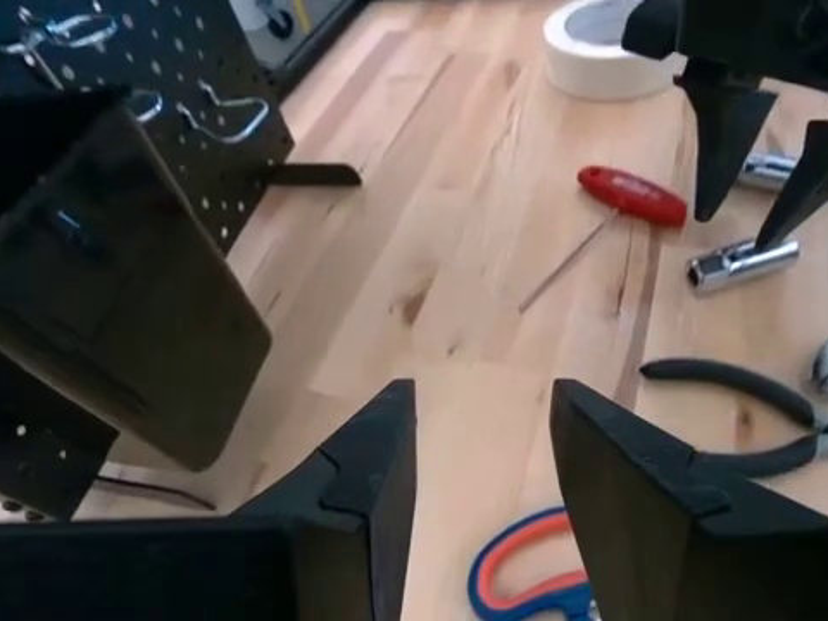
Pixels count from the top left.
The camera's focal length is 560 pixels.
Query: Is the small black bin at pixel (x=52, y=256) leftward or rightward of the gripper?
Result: left
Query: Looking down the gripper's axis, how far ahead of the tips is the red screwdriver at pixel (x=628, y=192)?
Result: ~26.6 cm
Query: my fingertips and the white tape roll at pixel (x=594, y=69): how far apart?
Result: ~40.2 cm
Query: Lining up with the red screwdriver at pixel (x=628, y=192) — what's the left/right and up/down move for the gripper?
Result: right 10.8 cm; up 0.8 cm
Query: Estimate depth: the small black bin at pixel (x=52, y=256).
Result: ~15.9 cm
